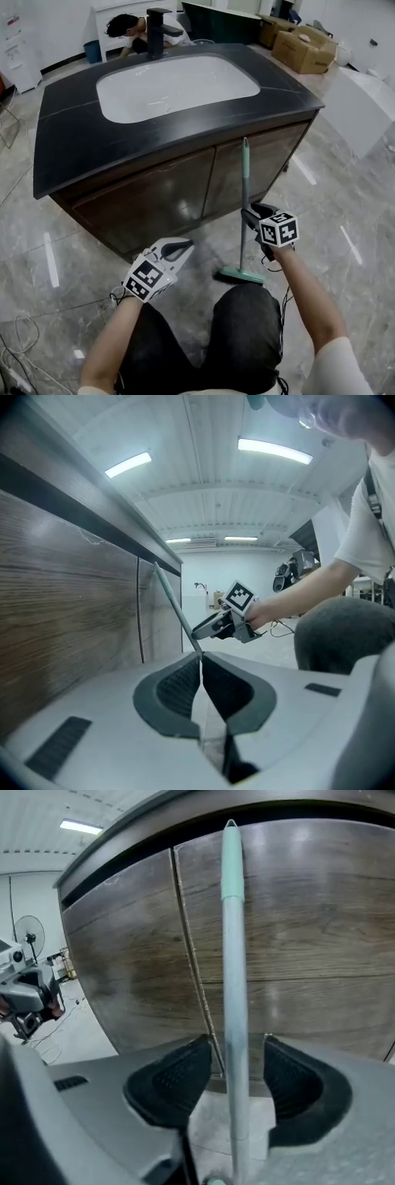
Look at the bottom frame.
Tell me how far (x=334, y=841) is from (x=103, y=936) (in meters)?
0.417

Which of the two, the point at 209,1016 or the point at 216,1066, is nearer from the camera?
the point at 209,1016

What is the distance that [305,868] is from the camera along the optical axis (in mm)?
109

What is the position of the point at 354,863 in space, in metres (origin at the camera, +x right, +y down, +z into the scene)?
(0.177, -0.145, 0.074)

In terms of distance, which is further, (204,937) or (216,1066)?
(216,1066)

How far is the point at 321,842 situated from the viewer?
8.2 cm

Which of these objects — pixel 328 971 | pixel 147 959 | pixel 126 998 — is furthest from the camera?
pixel 126 998

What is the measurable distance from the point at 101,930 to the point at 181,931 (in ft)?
0.636

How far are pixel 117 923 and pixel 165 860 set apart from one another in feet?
0.475

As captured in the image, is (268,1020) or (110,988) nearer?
(268,1020)

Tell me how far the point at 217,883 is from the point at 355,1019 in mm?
307

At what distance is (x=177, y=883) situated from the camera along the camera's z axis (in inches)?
7.23

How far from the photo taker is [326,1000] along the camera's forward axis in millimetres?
171

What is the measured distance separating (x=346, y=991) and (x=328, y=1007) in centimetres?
3.9

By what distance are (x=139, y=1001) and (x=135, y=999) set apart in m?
0.011

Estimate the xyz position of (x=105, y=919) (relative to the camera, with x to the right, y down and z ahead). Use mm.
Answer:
(-189, -125, 268)

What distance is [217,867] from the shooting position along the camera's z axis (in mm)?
153

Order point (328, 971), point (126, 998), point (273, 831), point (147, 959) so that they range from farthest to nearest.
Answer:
point (126, 998) > point (147, 959) > point (328, 971) > point (273, 831)

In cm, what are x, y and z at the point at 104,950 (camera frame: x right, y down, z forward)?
(-20.3, -7.3, 30.4)

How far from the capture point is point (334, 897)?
4.23 inches

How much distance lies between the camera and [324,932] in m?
0.133

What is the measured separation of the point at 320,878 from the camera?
106 millimetres

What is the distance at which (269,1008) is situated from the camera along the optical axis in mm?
218
